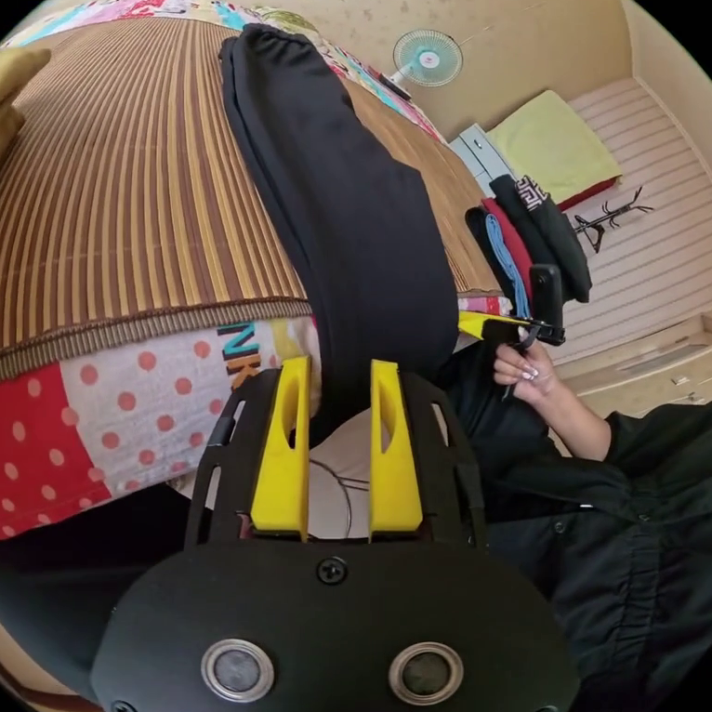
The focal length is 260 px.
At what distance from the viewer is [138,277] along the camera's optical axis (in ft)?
0.393

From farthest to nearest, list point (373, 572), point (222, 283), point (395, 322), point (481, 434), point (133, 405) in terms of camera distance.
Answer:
point (481, 434) → point (395, 322) → point (222, 283) → point (133, 405) → point (373, 572)

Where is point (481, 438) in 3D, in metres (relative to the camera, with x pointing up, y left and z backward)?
(-0.169, -0.265, -0.500)

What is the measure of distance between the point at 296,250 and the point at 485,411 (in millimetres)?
495

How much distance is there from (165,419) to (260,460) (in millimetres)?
99

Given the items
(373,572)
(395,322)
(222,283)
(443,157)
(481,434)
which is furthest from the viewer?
(443,157)

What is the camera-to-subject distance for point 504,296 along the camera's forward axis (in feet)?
2.319

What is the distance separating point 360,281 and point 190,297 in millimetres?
137

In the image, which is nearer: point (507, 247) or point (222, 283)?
point (222, 283)

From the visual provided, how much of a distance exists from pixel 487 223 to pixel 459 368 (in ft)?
1.473

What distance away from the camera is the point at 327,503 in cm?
82.6

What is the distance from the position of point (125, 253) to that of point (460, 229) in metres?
0.718

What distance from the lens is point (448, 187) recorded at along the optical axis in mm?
749

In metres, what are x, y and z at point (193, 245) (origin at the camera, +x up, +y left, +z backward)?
(0.077, 0.110, -0.150)

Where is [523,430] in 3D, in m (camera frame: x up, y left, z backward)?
(-0.155, -0.360, -0.484)

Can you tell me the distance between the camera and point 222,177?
7.12 inches

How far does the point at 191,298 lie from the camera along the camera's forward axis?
0.140 m

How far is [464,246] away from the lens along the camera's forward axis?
58.3cm

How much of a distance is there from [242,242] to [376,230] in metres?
0.137

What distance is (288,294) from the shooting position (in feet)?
0.628

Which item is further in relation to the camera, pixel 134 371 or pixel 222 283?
pixel 222 283

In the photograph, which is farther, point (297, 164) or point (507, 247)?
point (507, 247)

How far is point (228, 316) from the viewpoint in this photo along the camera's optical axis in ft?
0.515
